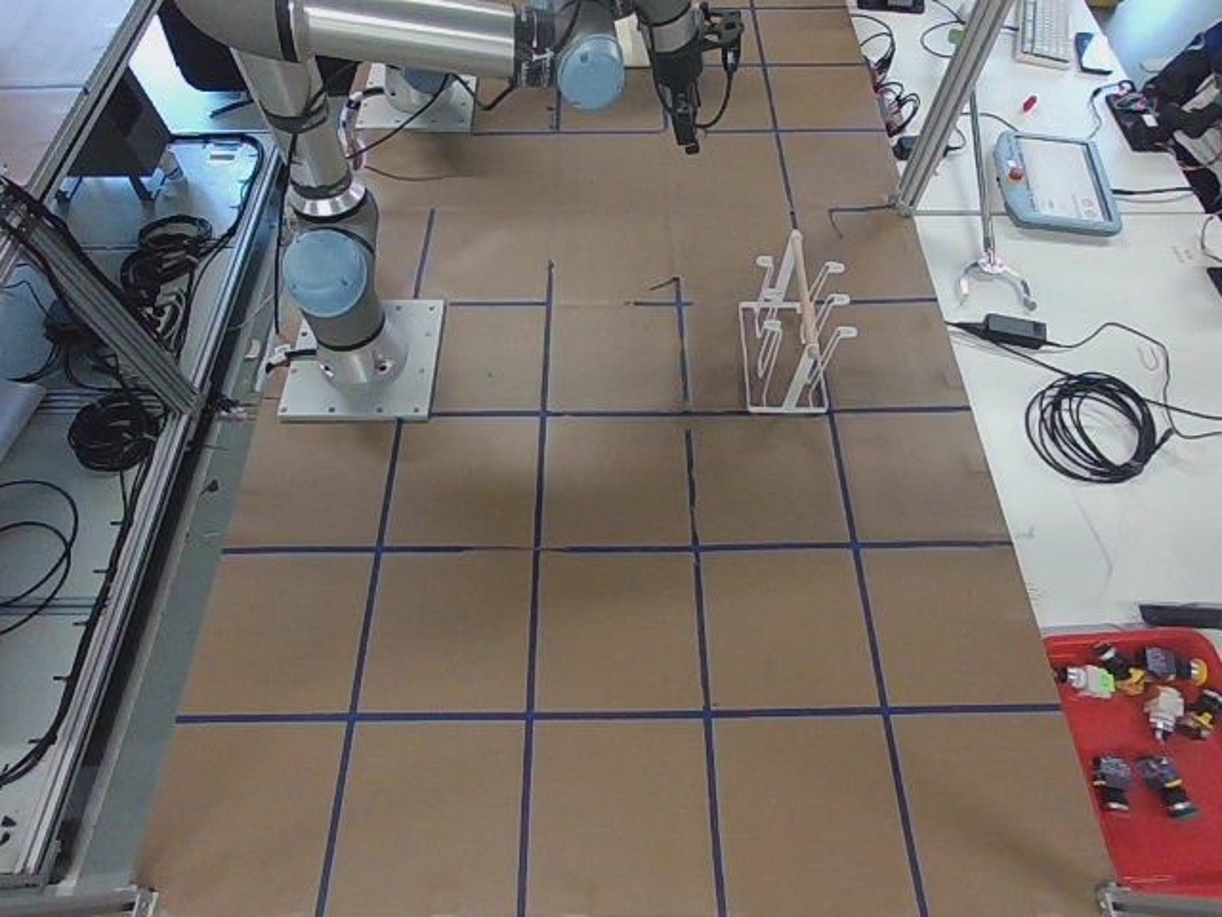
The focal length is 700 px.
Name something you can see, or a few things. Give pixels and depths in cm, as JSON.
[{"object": "wooden rack dowel", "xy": [812, 352], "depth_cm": 102.9}, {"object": "coiled black cable", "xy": [1093, 426], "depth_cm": 123.6}, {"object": "black power adapter", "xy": [1022, 331], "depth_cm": 132.9}, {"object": "white keyboard", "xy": [1043, 39], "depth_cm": 176.8}, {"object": "teach pendant", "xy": [1054, 182], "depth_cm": 151.9}, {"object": "red parts tray", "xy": [1142, 705], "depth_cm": 100.2}]
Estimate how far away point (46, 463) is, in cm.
187.8
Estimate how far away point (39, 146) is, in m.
1.488
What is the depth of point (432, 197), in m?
1.436
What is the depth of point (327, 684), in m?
0.966
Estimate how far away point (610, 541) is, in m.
1.065
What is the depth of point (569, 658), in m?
0.983
